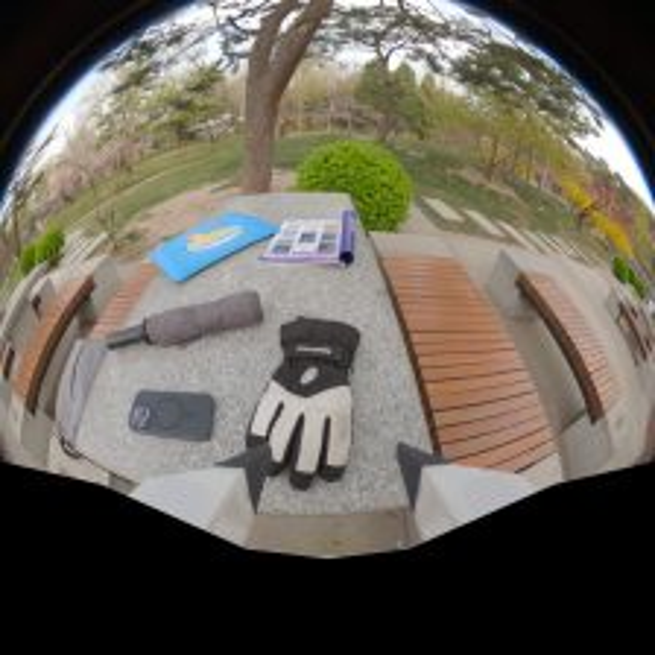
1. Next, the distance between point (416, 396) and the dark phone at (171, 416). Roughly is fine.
approximately 35 centimetres
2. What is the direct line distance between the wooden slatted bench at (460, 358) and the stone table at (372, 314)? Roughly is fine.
approximately 56 centimetres
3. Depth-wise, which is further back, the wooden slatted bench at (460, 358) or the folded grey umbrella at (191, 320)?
the wooden slatted bench
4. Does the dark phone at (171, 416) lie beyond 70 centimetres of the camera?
nope
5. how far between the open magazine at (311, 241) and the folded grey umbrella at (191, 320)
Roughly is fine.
approximately 39 centimetres
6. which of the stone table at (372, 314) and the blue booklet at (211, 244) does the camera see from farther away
the blue booklet
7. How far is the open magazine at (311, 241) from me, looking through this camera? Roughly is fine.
approximately 65 centimetres
